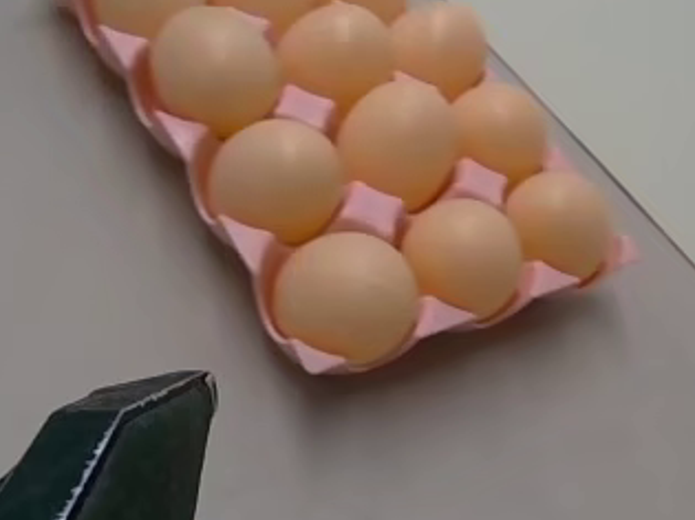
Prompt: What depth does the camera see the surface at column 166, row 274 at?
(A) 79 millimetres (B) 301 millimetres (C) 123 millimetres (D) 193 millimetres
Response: (B)

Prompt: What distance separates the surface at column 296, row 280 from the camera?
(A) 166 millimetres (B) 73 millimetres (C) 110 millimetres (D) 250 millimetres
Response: (D)

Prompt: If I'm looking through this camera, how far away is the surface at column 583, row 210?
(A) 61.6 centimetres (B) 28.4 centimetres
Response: (B)

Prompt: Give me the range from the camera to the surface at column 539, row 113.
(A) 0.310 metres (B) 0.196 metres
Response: (A)

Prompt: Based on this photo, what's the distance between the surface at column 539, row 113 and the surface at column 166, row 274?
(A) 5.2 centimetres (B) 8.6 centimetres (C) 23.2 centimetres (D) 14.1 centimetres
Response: (D)

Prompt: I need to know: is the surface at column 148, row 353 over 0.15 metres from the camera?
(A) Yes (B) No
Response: (A)

